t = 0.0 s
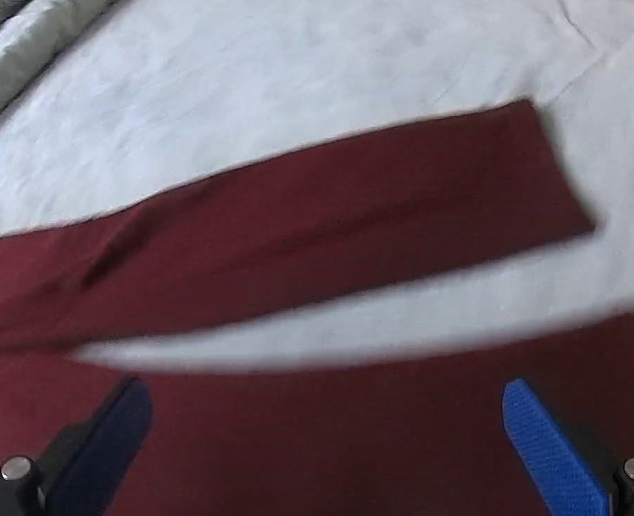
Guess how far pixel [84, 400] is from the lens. 26 cm
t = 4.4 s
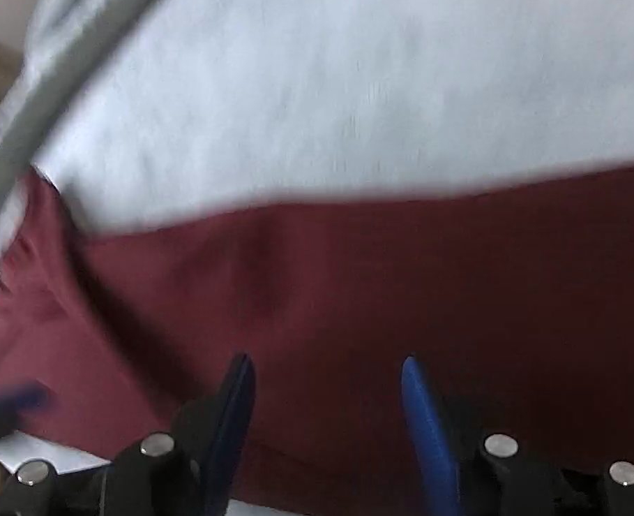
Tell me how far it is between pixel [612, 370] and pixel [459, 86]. 17 cm
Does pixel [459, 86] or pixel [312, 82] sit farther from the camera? Pixel [312, 82]
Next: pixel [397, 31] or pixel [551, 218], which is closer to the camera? Pixel [551, 218]
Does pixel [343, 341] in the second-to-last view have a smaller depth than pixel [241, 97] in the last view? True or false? True
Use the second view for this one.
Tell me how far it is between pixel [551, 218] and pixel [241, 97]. 28 cm
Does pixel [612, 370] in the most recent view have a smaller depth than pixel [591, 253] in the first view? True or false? True
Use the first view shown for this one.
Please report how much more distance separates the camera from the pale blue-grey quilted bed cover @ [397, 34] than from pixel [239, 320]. 10 cm
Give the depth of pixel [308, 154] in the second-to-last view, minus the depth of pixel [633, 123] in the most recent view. 16 cm
